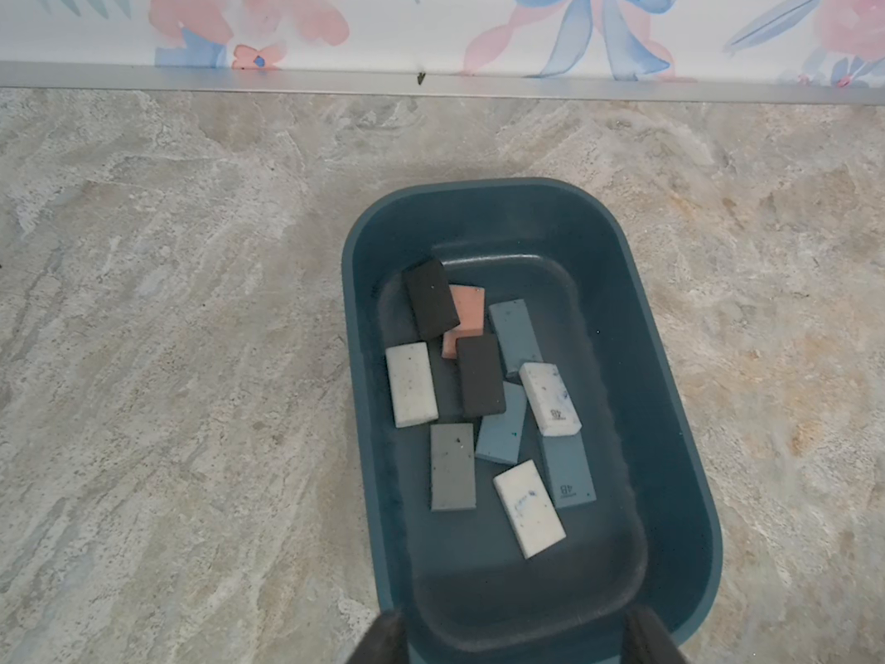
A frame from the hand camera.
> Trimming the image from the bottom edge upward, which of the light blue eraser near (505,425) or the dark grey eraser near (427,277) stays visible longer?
the dark grey eraser
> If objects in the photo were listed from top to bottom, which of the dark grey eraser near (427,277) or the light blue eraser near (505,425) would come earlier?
the dark grey eraser
